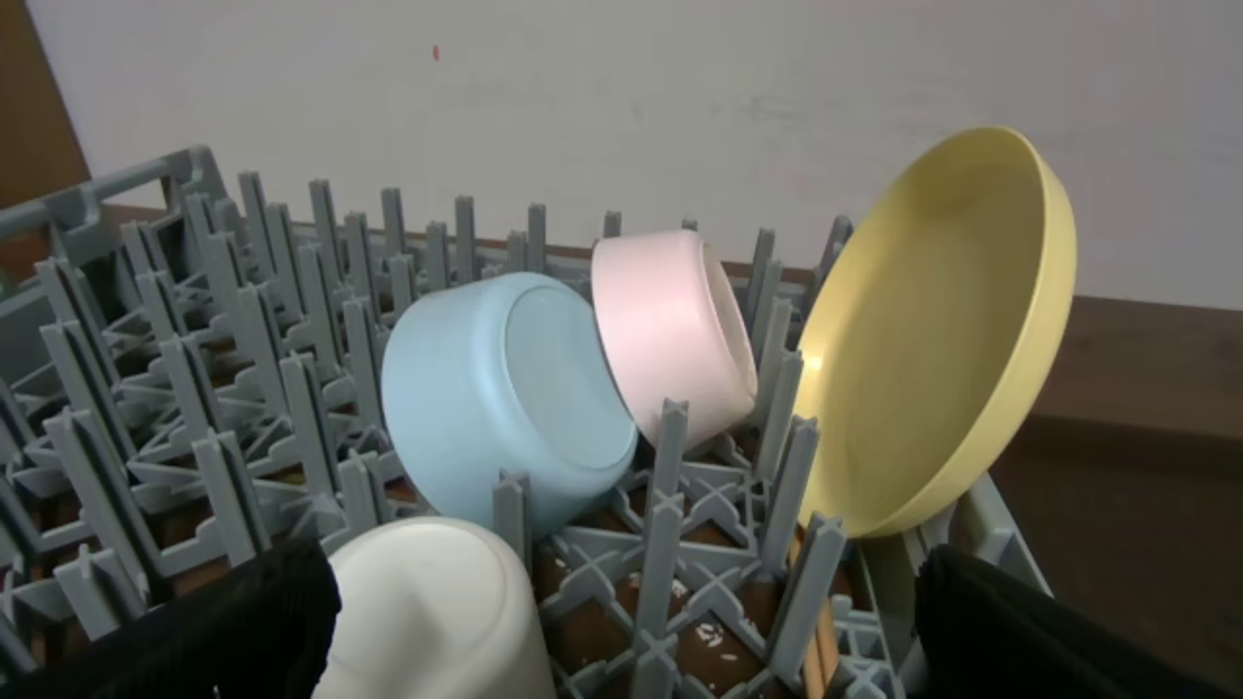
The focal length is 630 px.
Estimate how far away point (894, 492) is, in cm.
24.7
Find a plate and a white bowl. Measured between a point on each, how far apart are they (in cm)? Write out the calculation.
Plate: pixel (939, 332), depth ≈ 27.1 cm
White bowl: pixel (676, 334), depth ≈ 27.9 cm
Gap across the image ≈ 11.2 cm
Depth gap = 27.9 − 27.1 = 0.8 cm
Total distance = √(gap across the image² + depth gap²) = √(11.2² + 0.8²) = 11.2 cm
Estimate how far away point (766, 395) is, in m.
0.358
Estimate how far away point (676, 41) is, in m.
0.520
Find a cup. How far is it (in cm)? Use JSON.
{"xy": [432, 622], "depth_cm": 14.5}
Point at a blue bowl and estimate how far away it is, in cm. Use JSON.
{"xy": [509, 397], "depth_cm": 22.7}
